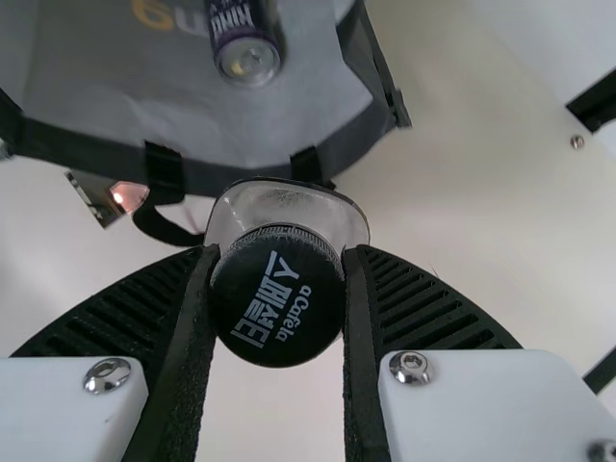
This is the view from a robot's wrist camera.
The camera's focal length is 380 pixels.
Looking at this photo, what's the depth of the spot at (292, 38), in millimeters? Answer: 335 mm
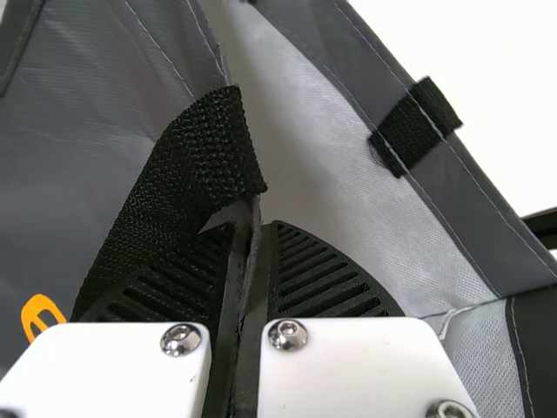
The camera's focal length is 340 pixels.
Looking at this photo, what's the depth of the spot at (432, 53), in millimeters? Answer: 386 mm
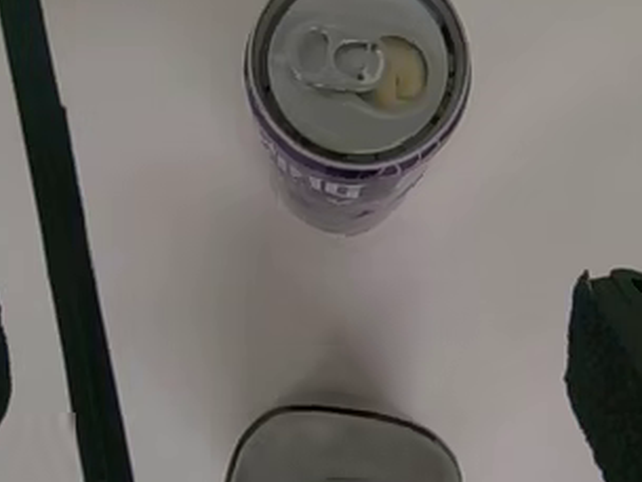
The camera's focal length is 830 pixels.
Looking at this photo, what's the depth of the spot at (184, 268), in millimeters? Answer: 348 mm
